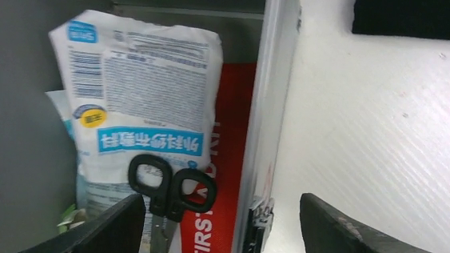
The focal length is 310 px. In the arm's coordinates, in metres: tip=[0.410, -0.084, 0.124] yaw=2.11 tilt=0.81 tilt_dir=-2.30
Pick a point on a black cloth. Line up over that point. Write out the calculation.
Black cloth: pixel (429, 3)
Where the gripper would land: (261, 169)
Error right in the picture ≈ 0.107 m
Error up in the picture ≈ 0.109 m
Picture right, in the arm's axes = (cos(yaw), sin(yaw)) = (cos(2.11), sin(2.11)) = (-0.513, 0.858)
Picture up, in the arm's axes = (-sin(yaw), cos(yaw)) = (-0.858, -0.513)
Move = error right · picture right + error up · picture up = 0.107 · (-0.513, 0.858) + 0.109 · (-0.858, -0.513) = (-0.148, 0.036) m
New position = tip + move = (0.410, -0.084) + (-0.148, 0.036) = (0.262, -0.048) m
Distance to move = √((-0.148)² + 0.036²) = 0.152 m
Lined up before the move (within 0.02 m)? 0.152 ≥ 0.02, so no
